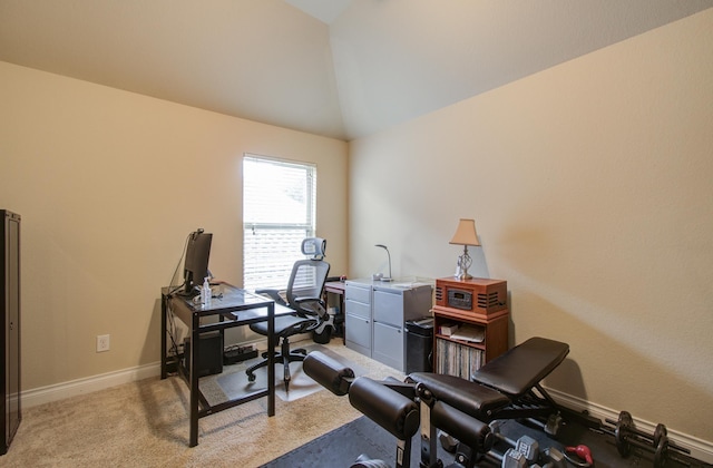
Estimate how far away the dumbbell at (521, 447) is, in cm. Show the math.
Opposite edges: (491, 422), (535, 467)
Physical span ~ 30.7 cm
Apparent span = sqrt((535 - 491)**2 + (467 - 422)**2) = 63 px
Focal length ~ 330 px
Distance = focal length * physical span / apparent span = 330 * 30.7 / 63 = 160.8 cm
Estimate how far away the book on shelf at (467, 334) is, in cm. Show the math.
Opposite edges: (453, 332), (484, 339)
Physical span ~ 24.3 cm
Apparent span = sqrt((484 - 453)**2 + (339 - 332)**2) = 32 px
Distance = focal length * physical span / apparent span = 330 * 24.3 / 32 = 250.6 cm
